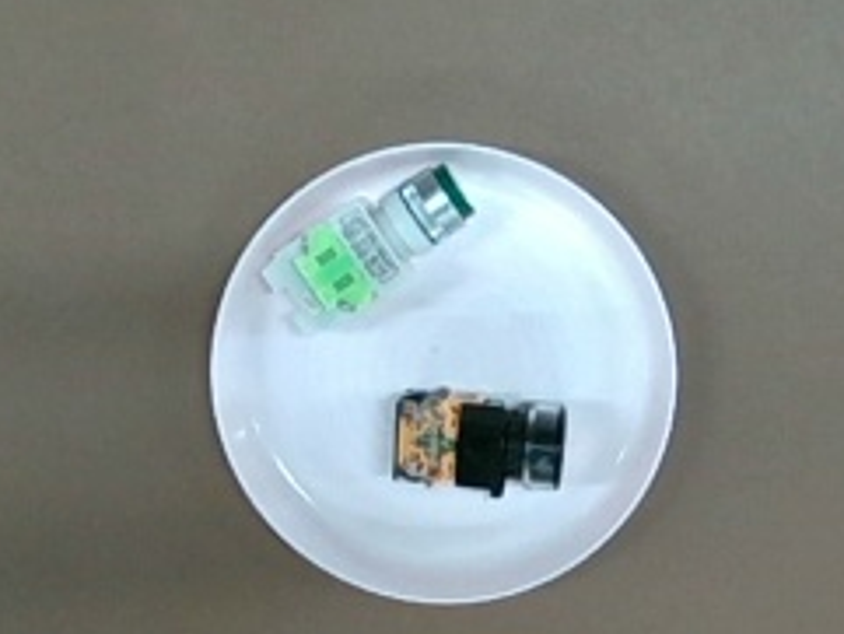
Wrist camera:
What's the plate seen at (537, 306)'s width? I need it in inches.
7.3 inches
